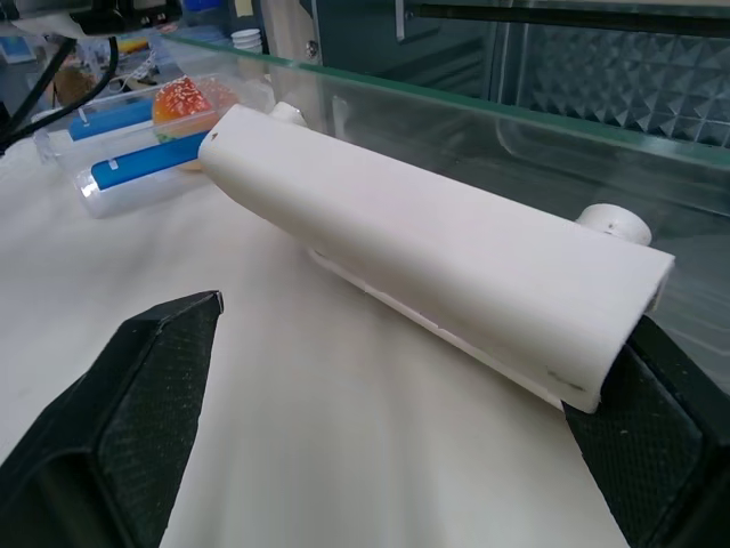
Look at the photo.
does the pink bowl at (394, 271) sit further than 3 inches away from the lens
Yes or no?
I don't see a pink bowl.
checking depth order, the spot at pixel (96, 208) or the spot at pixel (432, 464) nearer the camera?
Of the spot at pixel (96, 208) and the spot at pixel (432, 464), the camera is closer to the spot at pixel (432, 464).
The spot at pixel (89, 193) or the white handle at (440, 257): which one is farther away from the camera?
Between the spot at pixel (89, 193) and the white handle at (440, 257), the object deeper in the scene is the spot at pixel (89, 193).
